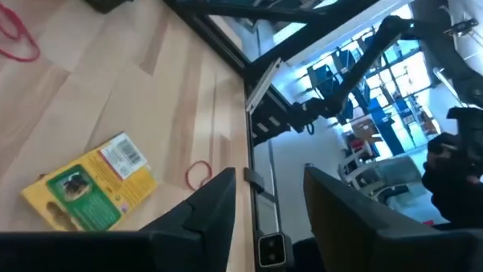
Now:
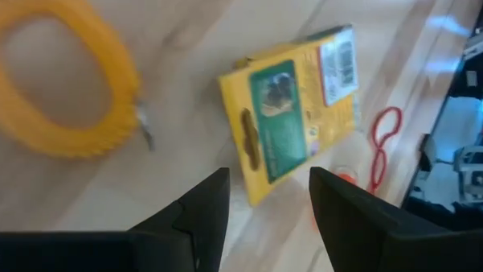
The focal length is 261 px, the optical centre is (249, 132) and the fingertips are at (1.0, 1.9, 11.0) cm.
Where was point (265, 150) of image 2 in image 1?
[79, 220]
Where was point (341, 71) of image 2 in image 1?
[125, 157]
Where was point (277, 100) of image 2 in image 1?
[76, 189]
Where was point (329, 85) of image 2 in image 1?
[119, 167]
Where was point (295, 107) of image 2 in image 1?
[94, 188]
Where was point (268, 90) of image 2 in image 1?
[65, 186]
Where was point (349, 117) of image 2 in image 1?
[148, 179]
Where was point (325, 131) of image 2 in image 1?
[129, 194]
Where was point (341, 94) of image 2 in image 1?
[133, 169]
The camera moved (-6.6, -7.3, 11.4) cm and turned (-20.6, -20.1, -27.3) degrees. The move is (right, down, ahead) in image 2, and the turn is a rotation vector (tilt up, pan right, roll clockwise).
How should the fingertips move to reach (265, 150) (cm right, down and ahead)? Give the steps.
Match in image 1: (79, 220)
Lens distortion: small
Without the rotation = (79, 220) rotated by (20.6, 20.1, 27.3) degrees = (190, 66)
Shift in y = 66 - 150 = -84 px
Pixels from centre = 66 - 132 = -66 px
Depth = (focal length * move down - pixels from centre * move ahead) / shift = (261 * (-7.3) - (-66) * 11.4) / (-84) = (-1905.3 - (-752.4)) / (-84) = -1152.9 / (-84) = 13.7 cm
Right of the camera = (x - centre x) * depth / focal length = (265 - 249) * 13.7 / 261 = 0.8 cm
Down from the camera = (y - centre y) * depth / focal length = (150 - 132) * 13.7 / 261 = 0.9 cm
From the fingertips = (right, down, depth) - fingertips = (0.8, 0.9, 13.7) - (1.0, 1.9, 11.0) = (-0.2, -1.0, 2.7) cm
Would closing now pinch that exact spot? no
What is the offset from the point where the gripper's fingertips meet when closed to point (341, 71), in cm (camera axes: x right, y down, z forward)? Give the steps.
Match in image 1: (125, 157)
Lens distortion: small
Without the rotation = (125, 157) rotated by (20.6, 20.1, 27.3) degrees = (242, 29)
Shift in x = 242 - 341 = -99 px
Pixels from centre = 242 - 249 = -7 px
Depth = (focal length * move right - pixels from centre * move ahead) / shift = (261 * (-6.6) - (-7) * 11.4) / (-99) = (-1722.6 - (-79.8)) / (-99) = -1642.8 / (-99) = 16.6 cm
Right of the camera = (x - centre x) * depth / focal length = (341 - 249) * 16.6 / 261 = 5.9 cm
Down from the camera = (y - centre y) * depth / focal length = (71 - 132) * 16.6 / 261 = -3.9 cm
From the fingertips = (right, down, depth) - fingertips = (5.9, -3.9, 16.6) - (1.0, 1.9, 11.0) = (4.9, -5.8, 5.6) cm
Would closing now pinch that exact spot? no
